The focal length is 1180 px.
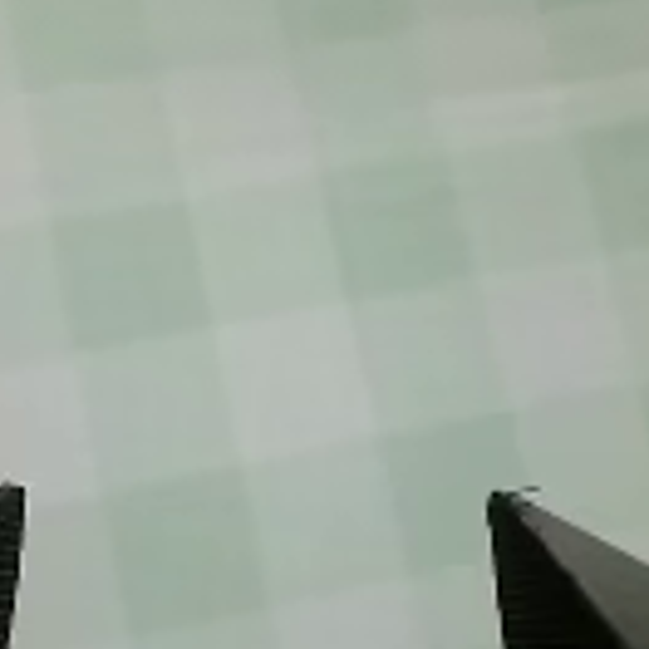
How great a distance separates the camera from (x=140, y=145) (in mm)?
334

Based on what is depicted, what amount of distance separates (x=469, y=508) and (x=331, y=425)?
0.044 meters

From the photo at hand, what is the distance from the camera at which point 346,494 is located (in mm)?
323

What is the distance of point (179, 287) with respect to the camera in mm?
327

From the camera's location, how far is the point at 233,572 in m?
0.314

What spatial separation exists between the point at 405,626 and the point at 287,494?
0.048 meters

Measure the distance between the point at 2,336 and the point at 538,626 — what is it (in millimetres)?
229

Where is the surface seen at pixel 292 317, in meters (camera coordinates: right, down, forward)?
(-0.009, -0.002, 0.330)

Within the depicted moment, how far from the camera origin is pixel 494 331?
1.110 feet

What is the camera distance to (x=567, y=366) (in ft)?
1.114

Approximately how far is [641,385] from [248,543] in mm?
121

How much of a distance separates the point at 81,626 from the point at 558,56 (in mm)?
215

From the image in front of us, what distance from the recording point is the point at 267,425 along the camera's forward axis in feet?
1.060

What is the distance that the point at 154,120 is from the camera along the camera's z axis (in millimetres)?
336

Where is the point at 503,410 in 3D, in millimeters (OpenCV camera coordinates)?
(50, 24, 334)

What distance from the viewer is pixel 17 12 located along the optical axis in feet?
1.104

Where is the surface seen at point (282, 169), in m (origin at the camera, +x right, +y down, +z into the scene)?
(-0.012, -0.044, 0.339)

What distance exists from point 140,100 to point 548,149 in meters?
0.120
